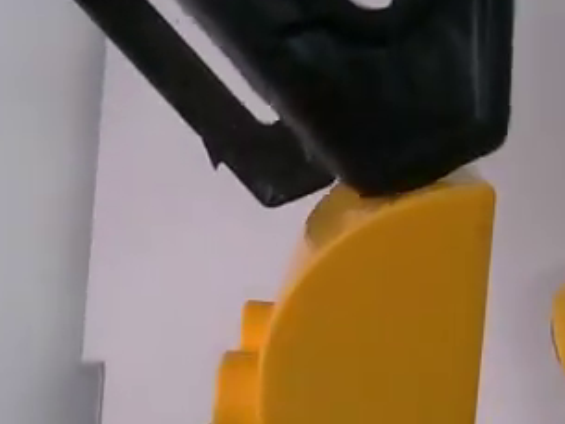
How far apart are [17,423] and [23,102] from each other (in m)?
0.234

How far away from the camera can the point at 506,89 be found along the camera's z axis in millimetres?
60

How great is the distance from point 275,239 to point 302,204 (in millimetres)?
26

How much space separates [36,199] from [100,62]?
137 mm

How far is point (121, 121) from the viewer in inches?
21.43

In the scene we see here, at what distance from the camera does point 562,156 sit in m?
0.276

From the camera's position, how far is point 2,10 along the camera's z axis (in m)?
0.561

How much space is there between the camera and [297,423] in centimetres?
6.3

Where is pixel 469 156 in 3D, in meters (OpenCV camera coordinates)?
(0.016, -0.005, 0.061)

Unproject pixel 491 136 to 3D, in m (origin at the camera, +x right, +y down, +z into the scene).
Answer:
(0.018, -0.006, 0.061)

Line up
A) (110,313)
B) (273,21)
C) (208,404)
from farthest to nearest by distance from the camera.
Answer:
(110,313)
(208,404)
(273,21)

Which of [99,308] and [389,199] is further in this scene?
[99,308]

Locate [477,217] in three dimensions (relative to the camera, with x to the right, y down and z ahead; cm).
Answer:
(1.7, 0.0, 6.1)

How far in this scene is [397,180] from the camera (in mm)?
60

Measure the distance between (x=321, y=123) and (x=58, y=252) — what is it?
20.52 inches

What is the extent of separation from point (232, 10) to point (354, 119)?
1.3 cm

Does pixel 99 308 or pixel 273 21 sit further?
pixel 99 308

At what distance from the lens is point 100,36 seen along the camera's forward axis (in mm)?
618

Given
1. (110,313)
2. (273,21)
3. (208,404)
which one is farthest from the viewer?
(110,313)

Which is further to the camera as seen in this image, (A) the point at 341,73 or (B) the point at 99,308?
(B) the point at 99,308

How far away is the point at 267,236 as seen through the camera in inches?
15.57

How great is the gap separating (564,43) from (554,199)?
2.53 inches

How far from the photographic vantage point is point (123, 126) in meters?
0.541
